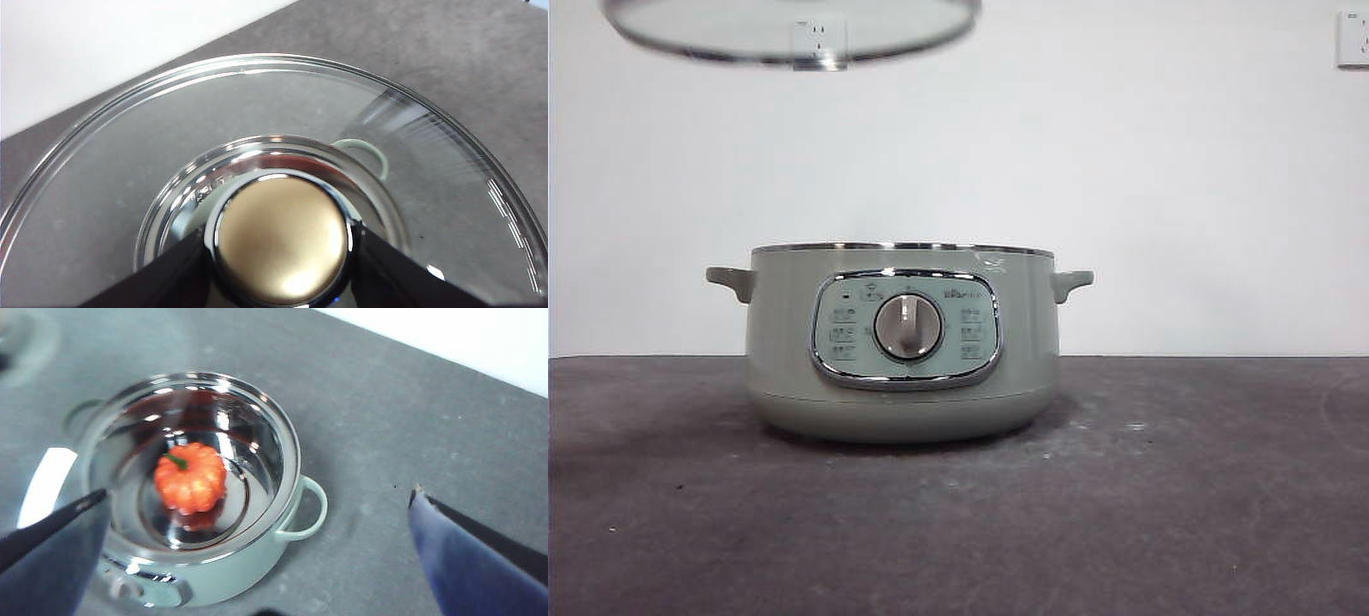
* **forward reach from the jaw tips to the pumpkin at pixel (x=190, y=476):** 29.2 cm.
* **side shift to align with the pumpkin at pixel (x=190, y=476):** 7.6 cm to the left.
